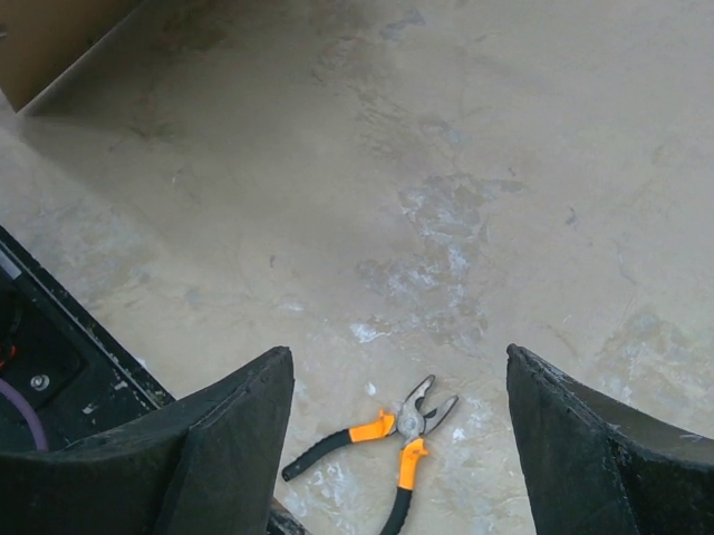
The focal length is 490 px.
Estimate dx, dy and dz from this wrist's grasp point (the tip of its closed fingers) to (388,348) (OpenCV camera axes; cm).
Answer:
(1.4, 3.8, 25.1)

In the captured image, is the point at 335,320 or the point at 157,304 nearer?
the point at 335,320

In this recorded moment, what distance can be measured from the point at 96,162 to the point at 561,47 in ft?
1.657

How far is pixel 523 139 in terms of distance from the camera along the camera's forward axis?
45.4 centimetres

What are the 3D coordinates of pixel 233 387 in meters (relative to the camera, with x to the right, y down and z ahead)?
(-0.026, 0.026, 0.106)

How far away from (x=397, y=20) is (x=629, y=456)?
569mm

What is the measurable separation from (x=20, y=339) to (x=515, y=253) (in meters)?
0.446

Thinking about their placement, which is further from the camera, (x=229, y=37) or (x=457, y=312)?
(x=229, y=37)

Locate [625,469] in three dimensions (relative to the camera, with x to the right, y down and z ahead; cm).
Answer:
(3.8, 2.9, 6.4)

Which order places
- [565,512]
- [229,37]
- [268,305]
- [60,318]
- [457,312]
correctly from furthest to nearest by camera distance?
[229,37] → [60,318] → [268,305] → [457,312] → [565,512]

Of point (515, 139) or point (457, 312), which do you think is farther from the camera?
point (515, 139)

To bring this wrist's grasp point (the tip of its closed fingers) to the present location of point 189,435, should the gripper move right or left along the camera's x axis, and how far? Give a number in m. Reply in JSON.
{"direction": "left", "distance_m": 0.040}

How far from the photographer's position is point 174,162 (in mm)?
518

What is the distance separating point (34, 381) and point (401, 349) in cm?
31.5

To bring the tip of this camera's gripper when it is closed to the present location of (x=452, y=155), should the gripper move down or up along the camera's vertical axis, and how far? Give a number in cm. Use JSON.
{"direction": "up", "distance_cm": 13.6}

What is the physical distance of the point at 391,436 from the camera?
36.9 centimetres

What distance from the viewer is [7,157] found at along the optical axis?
0.562 m

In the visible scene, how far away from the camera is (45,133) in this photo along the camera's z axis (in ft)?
1.865

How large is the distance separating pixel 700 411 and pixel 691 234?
150 mm

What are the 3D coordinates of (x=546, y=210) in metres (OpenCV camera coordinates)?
(0.170, -0.052, 0.421)

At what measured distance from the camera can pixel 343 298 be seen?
0.424m

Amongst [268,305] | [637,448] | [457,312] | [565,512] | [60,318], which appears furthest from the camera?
[60,318]

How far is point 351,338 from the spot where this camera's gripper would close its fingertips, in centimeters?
26.3

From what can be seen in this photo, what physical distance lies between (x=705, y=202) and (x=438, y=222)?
23.6 cm

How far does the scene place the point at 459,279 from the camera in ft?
1.348

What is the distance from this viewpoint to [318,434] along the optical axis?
0.381 meters

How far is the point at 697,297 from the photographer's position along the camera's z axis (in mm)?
366
